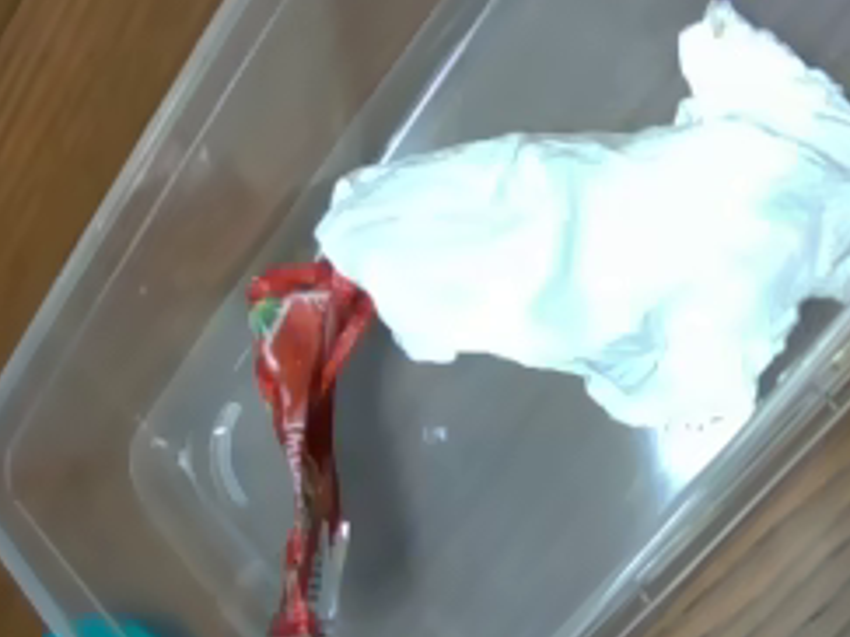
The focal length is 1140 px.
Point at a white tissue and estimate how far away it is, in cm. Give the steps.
Pixel: (610, 260)
Endpoints: (575, 138), (708, 420)
Size in pixels = √((708 − 575)² + (420 − 138)²) = 312 px
Real size ≈ 9.3 cm
Distance from the camera = focal length × real size / size in pixels = 1140 × 9.3 / 312 = 34.0 cm
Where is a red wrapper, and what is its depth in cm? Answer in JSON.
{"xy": [306, 302], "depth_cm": 39.8}
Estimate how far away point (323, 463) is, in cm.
38.8
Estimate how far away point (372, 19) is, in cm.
36.4
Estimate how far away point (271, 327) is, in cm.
40.0
